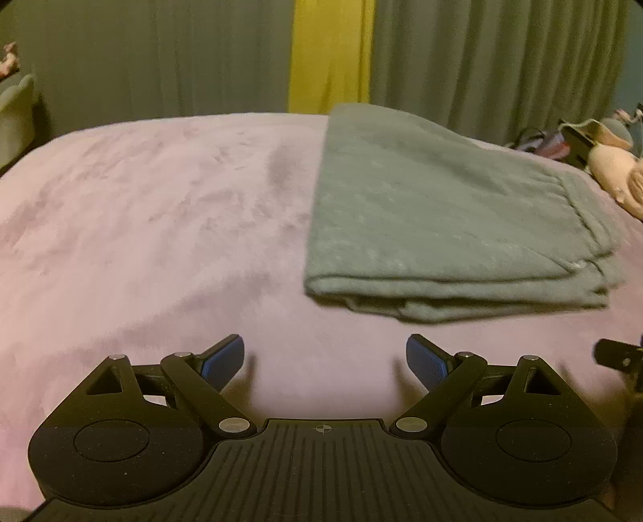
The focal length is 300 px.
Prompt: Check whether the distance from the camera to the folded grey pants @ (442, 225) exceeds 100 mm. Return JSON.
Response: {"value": true}

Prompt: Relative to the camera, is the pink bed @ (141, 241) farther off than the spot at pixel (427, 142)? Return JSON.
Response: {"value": false}

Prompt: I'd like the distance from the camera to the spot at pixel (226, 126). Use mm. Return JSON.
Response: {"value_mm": 405}

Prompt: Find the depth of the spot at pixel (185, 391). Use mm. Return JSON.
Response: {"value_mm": 74}

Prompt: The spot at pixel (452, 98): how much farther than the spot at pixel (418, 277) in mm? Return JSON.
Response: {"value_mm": 785}

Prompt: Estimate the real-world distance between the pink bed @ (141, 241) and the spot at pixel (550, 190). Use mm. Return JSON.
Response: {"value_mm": 434}

